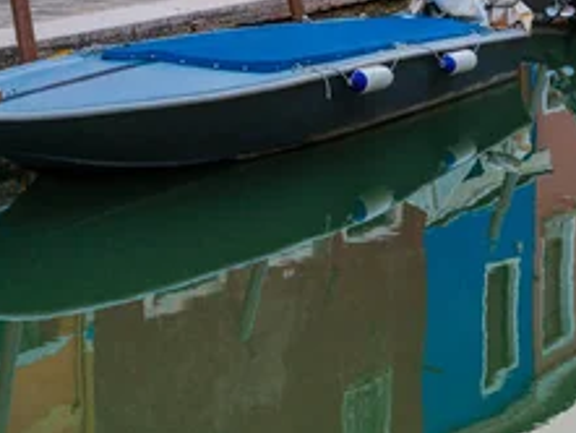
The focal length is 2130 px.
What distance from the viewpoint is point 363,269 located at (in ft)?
30.0

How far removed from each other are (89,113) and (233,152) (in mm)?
1090

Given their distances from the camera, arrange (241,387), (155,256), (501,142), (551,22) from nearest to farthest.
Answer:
(241,387)
(155,256)
(501,142)
(551,22)

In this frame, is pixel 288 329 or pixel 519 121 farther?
pixel 519 121

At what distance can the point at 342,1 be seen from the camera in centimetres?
1360

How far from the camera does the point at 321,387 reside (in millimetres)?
7612

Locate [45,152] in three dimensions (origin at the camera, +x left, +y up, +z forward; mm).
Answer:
(1091, 288, 9796)

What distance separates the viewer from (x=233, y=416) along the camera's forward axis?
7254 mm

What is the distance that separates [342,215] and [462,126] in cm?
222

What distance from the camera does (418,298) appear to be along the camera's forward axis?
880 cm

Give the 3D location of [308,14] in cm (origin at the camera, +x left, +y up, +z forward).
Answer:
(-13, 125, 1329)

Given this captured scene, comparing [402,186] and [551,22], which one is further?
[551,22]

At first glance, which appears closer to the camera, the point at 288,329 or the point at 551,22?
the point at 288,329

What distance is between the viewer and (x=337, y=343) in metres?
8.08

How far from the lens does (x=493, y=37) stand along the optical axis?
12126mm

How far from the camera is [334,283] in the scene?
29.2 ft

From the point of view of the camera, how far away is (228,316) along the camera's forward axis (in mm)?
8387

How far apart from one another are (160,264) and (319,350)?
134 cm

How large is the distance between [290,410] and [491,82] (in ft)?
18.1

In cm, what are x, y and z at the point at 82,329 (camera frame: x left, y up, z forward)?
(79, -44, 830)

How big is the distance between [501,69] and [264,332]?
15.4 ft

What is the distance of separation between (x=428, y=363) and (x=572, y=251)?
176 cm

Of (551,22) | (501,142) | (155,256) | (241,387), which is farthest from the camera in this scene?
(551,22)
